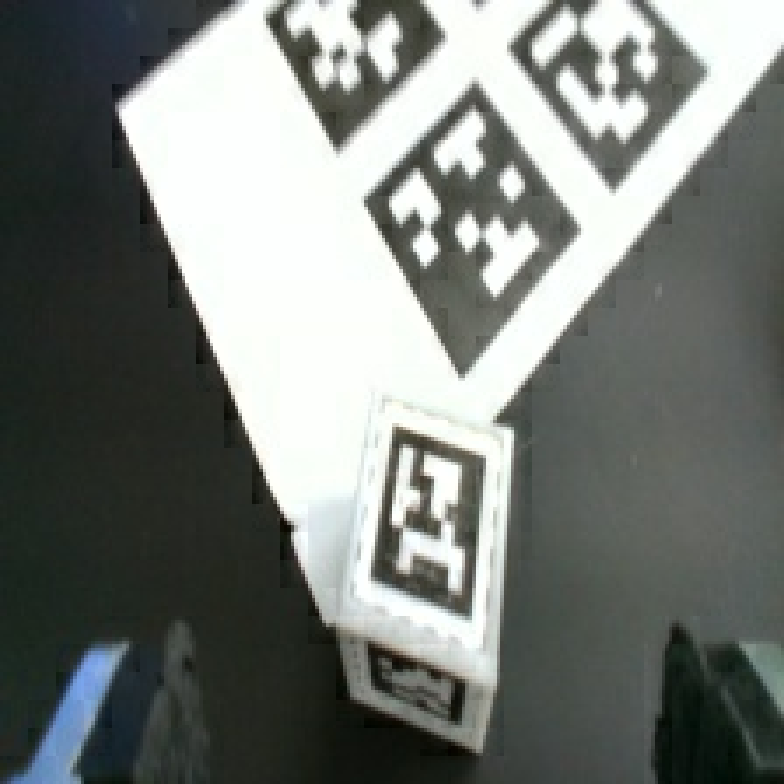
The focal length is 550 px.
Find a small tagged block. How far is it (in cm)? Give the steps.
Location: (418, 624)
Edge pixels: (346, 561), (502, 587)
Span in the image = √((502 - 346)² + (587 - 561)²) = 158 px
Physical span ≈ 3.0 cm
Depth = focal length · physical span / span in the image = 550 · 3.0 / 158 = 10.4 cm
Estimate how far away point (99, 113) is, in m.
0.191
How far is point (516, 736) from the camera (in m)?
0.125
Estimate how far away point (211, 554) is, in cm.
14.2
